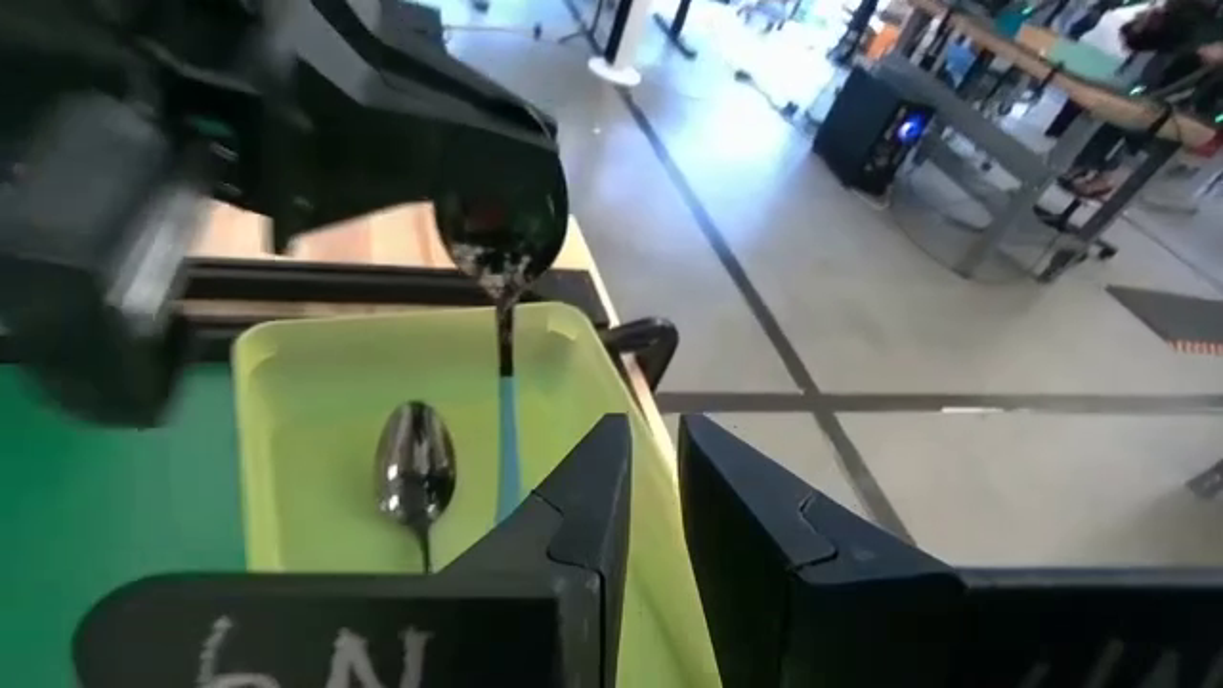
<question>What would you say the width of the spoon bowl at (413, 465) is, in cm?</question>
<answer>4.0 centimeters.</answer>
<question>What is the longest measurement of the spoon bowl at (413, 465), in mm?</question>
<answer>70 millimeters.</answer>
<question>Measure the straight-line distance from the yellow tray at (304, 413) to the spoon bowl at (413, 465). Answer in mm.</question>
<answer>78 millimeters.</answer>
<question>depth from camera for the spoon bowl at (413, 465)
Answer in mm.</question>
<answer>323 millimeters.</answer>
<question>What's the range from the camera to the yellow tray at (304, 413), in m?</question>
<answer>0.348 meters.</answer>
